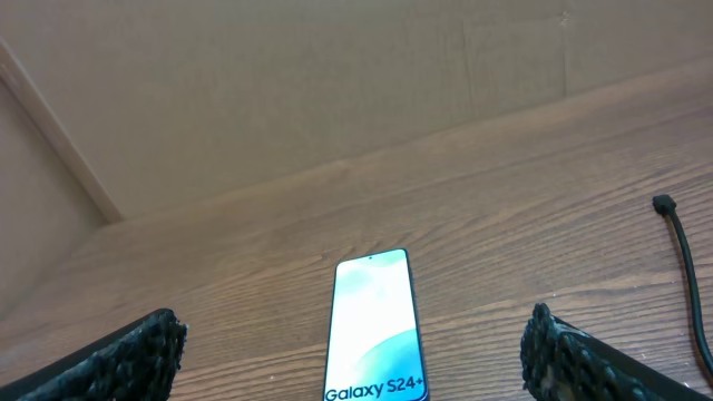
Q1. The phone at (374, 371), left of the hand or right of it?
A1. Right.

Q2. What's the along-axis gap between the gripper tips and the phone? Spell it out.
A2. Eleven centimetres.

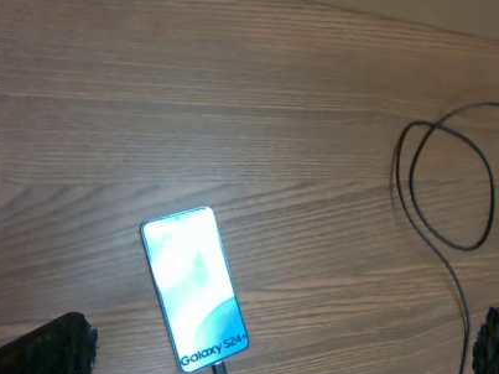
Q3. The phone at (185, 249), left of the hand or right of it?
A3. Left.

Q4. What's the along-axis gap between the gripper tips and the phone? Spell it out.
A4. Twenty-eight centimetres.

